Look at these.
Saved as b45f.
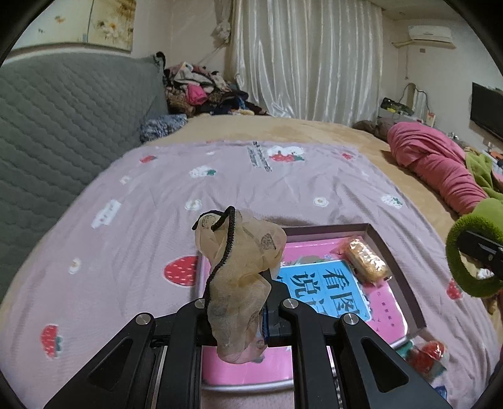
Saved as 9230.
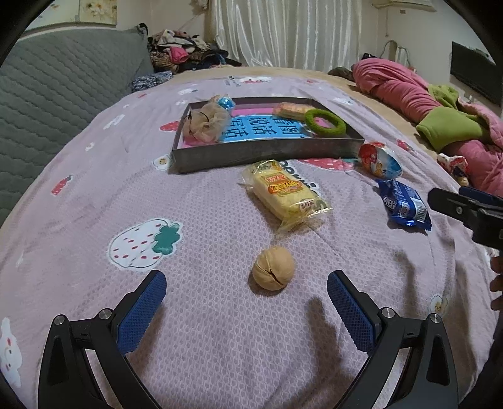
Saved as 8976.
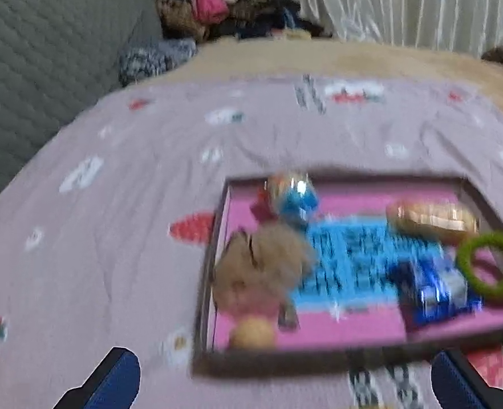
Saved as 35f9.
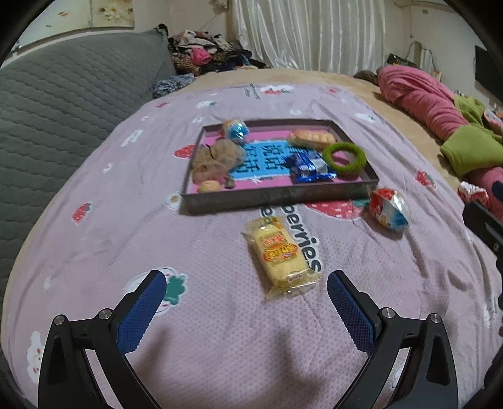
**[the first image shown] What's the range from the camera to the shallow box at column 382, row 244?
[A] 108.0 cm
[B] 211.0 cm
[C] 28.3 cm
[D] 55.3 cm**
C

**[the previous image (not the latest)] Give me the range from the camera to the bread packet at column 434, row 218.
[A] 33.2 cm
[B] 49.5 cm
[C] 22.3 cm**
A

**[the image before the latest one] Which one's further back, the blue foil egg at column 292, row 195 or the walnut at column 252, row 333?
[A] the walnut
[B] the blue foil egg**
B

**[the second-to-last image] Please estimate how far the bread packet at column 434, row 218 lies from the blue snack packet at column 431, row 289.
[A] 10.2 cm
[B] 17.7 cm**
A

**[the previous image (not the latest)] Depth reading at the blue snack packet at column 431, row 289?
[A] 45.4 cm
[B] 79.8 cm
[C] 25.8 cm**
C

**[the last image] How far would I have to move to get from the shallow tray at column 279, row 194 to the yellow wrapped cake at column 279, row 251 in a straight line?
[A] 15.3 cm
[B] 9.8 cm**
B

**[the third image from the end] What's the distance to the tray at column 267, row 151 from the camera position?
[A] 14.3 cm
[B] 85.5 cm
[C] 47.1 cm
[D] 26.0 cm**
D

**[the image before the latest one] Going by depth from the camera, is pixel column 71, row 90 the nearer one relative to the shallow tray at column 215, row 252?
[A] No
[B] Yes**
A

